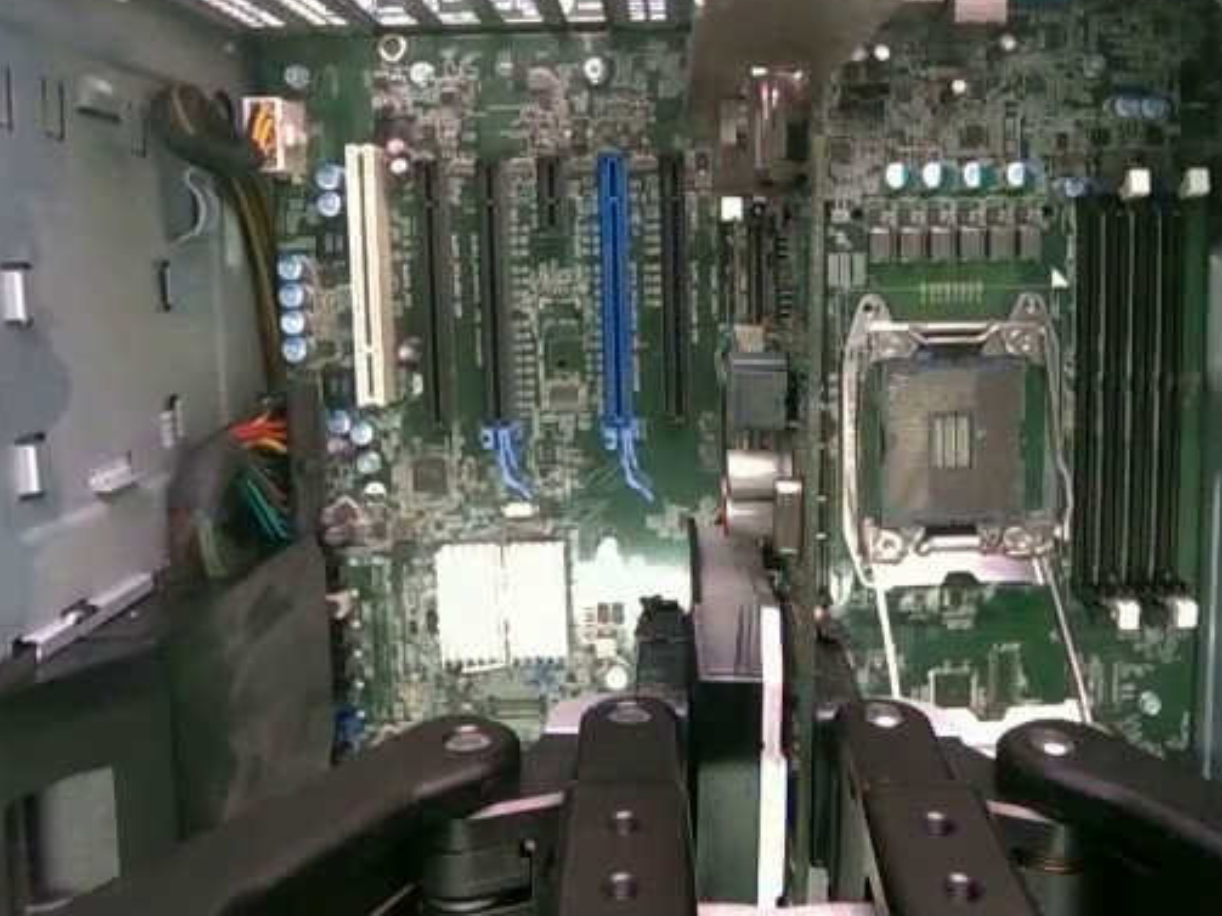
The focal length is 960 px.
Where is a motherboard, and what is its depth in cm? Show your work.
Location: (545, 319)
Opposite edges: (285, 350), (1201, 359)
Size in pixels = sqrt((1201 - 285)^2 + (359 - 350)^2) = 916 px
Real size ≈ 31.6 cm
Depth = focal length * real size / size in pixels = 960 * 31.6 / 916 = 33.1 cm
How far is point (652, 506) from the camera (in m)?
0.33
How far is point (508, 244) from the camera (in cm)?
32.6
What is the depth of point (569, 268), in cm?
32.8
